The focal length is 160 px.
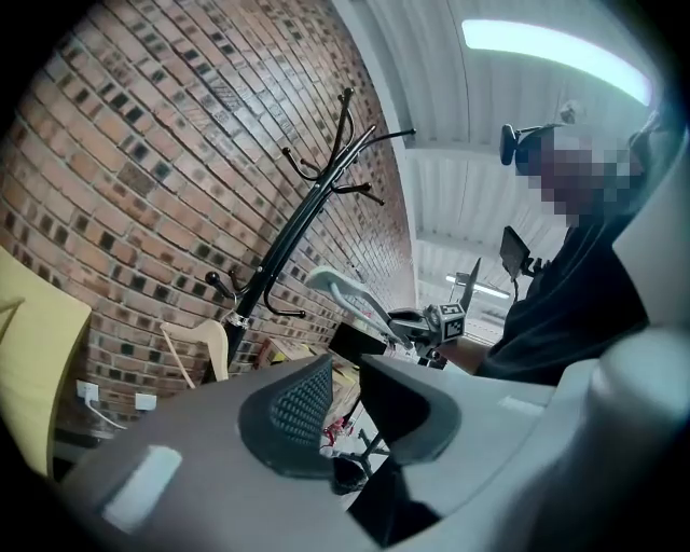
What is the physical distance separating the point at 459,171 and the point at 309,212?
6.382ft

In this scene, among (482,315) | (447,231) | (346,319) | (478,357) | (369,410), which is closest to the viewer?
(369,410)

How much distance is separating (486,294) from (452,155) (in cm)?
323.6

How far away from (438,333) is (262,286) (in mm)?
422

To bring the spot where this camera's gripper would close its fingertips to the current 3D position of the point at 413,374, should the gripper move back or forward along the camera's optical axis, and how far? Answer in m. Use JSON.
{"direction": "back", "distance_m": 0.038}

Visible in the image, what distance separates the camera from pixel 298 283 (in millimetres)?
805

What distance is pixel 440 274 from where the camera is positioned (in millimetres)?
3682

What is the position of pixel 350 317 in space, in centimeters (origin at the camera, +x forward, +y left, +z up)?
(141.0, -5.8, -38.5)

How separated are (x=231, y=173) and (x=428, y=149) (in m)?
1.67

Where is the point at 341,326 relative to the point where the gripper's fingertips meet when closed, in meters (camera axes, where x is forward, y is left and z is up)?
(1.166, 0.033, -0.367)

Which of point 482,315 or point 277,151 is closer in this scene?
point 277,151

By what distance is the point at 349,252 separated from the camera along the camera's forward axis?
1.10m

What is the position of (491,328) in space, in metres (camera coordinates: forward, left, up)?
(3.527, -4.123, -1.527)

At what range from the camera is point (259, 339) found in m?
0.69

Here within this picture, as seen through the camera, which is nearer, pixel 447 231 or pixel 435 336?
pixel 435 336

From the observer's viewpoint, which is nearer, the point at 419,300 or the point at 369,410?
the point at 369,410

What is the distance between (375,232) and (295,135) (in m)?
0.94

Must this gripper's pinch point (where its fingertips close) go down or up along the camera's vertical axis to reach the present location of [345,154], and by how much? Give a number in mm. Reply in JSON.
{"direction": "up", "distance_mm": 408}

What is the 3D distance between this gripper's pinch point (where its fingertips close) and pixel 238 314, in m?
0.31

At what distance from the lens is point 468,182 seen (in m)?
1.43

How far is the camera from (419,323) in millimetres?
373

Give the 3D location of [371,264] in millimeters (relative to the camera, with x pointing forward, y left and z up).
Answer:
(1437, -242, 85)

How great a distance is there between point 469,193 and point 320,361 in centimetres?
233.1

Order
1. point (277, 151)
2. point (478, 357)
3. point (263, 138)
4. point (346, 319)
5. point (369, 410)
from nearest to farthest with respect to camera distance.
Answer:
point (369, 410), point (478, 357), point (263, 138), point (277, 151), point (346, 319)

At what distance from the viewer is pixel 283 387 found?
0.07 metres

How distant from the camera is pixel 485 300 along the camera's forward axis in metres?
3.14

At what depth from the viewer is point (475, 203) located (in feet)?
5.26
